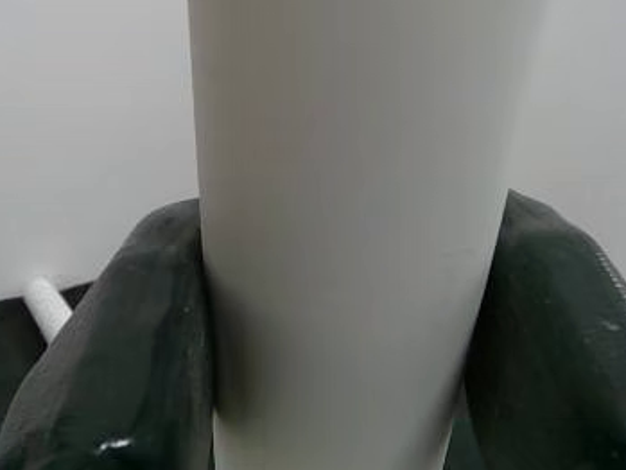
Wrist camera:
What's the distance from my viewpoint to pixel <97, 295>? Use millimeters.
=> 70
i need the depth for pixel <485, 8>
Use millimeters.
=> 60
Estimate depth: pixel <264, 413>. Use millimeters.
=> 83
Depth reading at pixel <269, 268>? Use millimeters.
=> 71
Distance, pixel <264, 413> to pixel <569, 252>? Use millimeters.
=> 37
